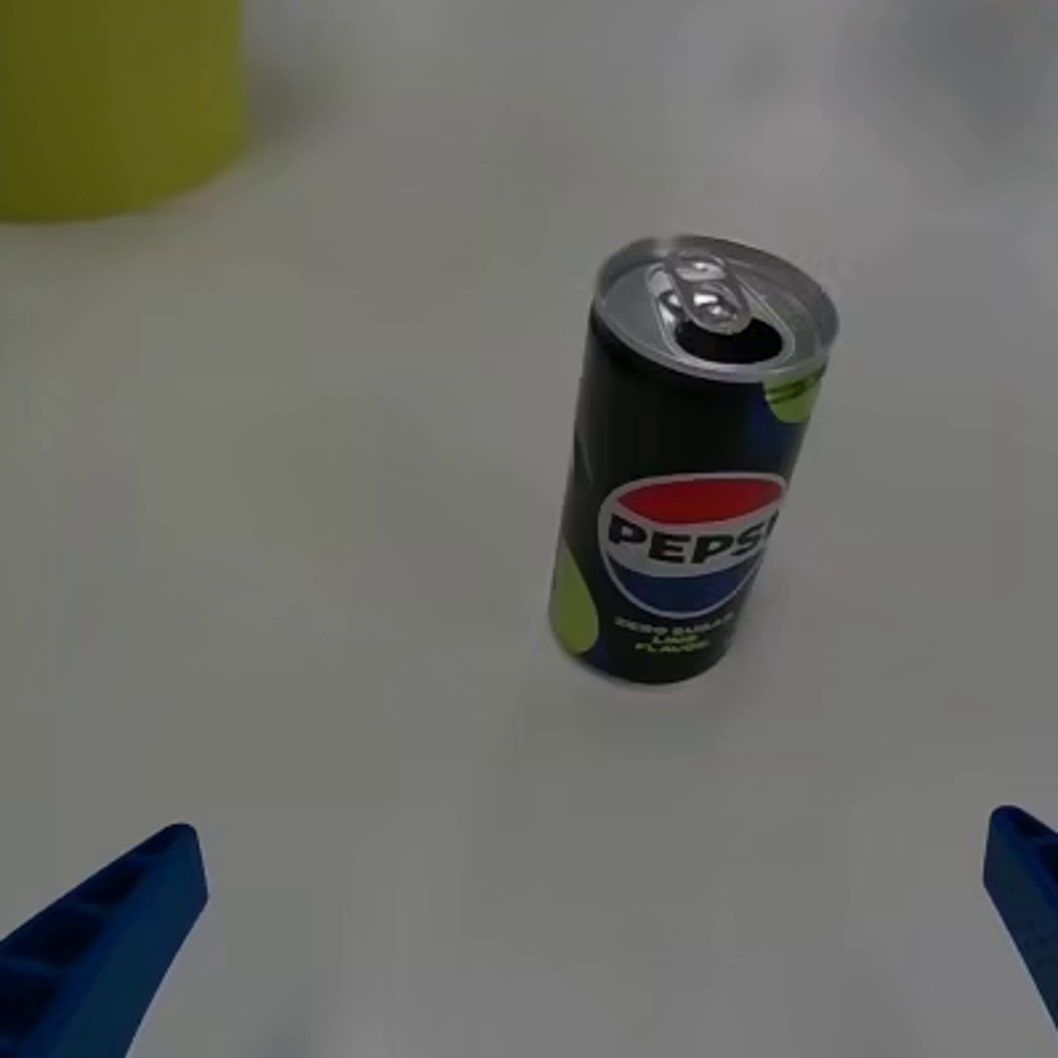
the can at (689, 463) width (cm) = 4.9
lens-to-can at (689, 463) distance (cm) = 21.9
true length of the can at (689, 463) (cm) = 11.3
